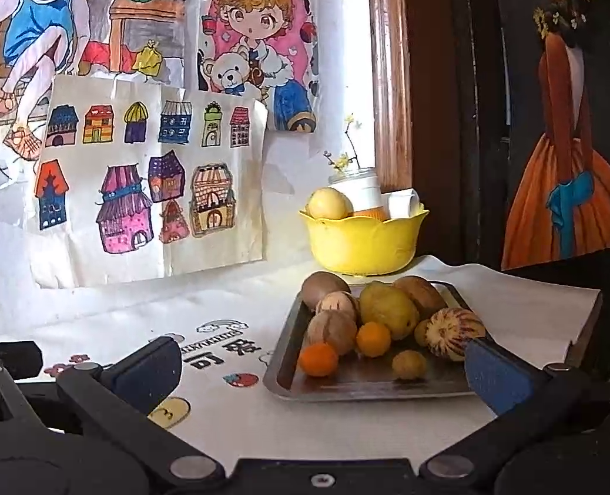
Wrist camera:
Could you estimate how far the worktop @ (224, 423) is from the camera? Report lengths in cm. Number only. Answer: 29.7
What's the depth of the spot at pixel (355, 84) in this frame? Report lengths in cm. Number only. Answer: 79.0
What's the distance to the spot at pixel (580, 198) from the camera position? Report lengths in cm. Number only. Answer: 107.5
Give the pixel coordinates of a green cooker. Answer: not visible
